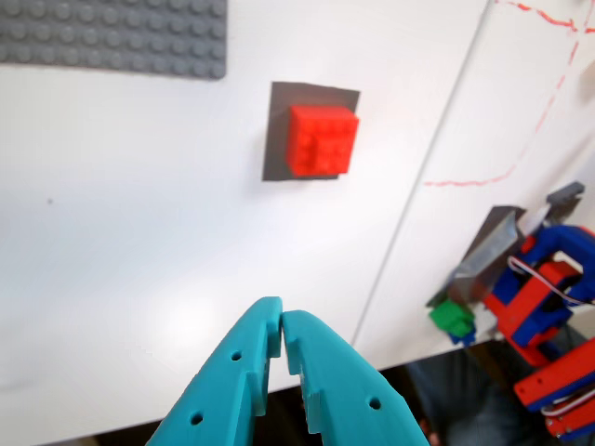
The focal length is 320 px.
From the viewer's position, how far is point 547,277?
27.6cm

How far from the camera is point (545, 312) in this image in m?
0.288

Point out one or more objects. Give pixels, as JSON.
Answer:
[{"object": "red brick", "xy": [322, 140]}]

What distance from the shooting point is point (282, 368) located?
1.091 ft

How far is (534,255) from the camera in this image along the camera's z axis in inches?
11.60
